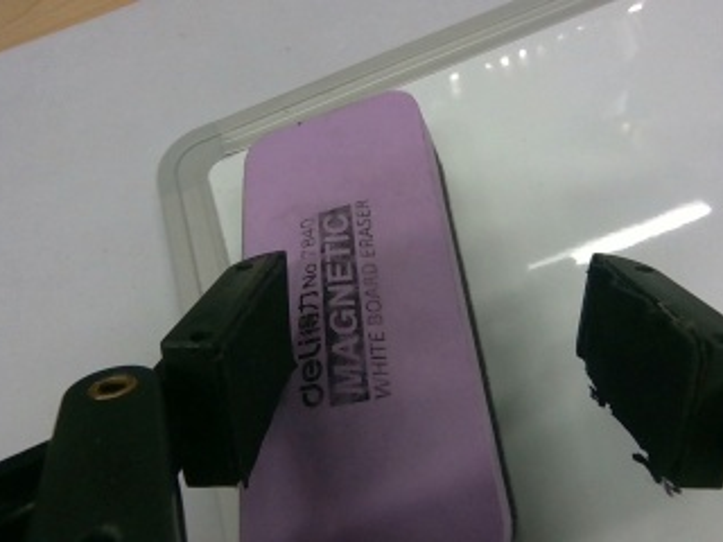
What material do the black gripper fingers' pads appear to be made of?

Black rubber or foam-like material

Distance of the purple magnetic whiteboard eraser located at 387,281 from the lens in inches? Roughly is fine.

Approximately 3 inches

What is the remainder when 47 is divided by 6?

The remainder when 47 is divided by 6 is 5.

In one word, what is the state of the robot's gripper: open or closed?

Open

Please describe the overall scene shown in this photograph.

A purple magnetic whiteboard eraser with dark printed lettering rests on a glossy white board with a pale grey frame. Two black gripper fingers extend into view from the left and right, and the one on the right has a ragged edge. The board lies on a white surface, and bright light reflects off its glossy face.

Give me the depth of the spot at 10,412. I need it in inches. Roughly is fine.

Approximately 6 inches

